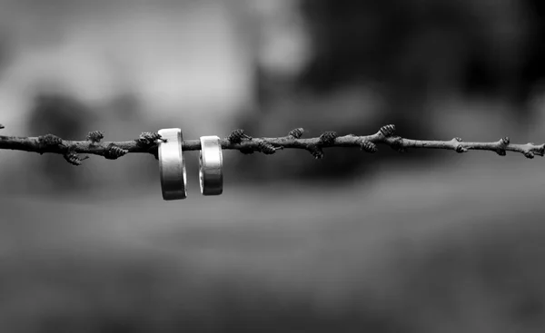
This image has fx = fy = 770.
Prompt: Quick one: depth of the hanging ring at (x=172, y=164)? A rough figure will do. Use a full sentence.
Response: The hanging ring at (x=172, y=164) lies at roughly 10 inches from the camera.

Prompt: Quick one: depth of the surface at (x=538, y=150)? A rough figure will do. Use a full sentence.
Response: The surface at (x=538, y=150) lies at roughly 10 inches from the camera.

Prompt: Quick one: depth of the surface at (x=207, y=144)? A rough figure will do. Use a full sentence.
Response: The surface at (x=207, y=144) lies at roughly 10 inches from the camera.

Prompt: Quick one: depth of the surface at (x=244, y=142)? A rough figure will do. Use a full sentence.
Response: The surface at (x=244, y=142) lies at roughly 10 inches from the camera.

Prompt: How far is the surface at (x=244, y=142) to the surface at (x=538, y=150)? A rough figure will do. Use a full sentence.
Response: From the surface at (x=244, y=142) to the surface at (x=538, y=150) it is 4 inches.

